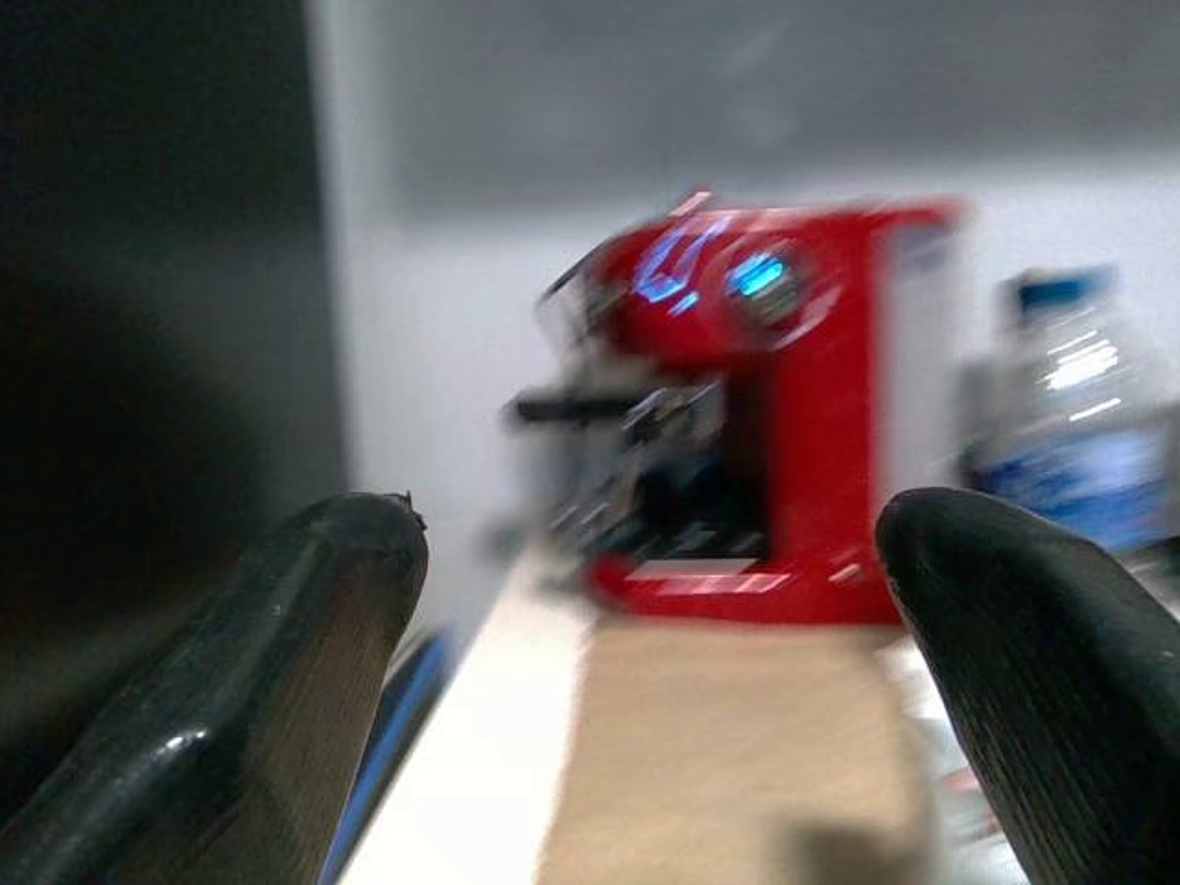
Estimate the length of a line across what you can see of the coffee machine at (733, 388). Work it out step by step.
True span ~ 26.7 cm
Edges: (727, 619), (739, 208)
Apparent span = sqrt((739 - 727)**2 + (619 - 208)**2) = 411 px
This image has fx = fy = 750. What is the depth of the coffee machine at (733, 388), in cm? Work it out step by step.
Depth = focal length * true span / apparent span = 750 * 26.7 / 411 = 48.7 cm
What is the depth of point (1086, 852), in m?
0.06
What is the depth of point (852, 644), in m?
0.47
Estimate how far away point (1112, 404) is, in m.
0.32
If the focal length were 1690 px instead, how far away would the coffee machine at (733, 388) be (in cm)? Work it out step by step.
Depth = focal length * true span / apparent span = 1690 * 26.7 / 411 = 109.8 cm
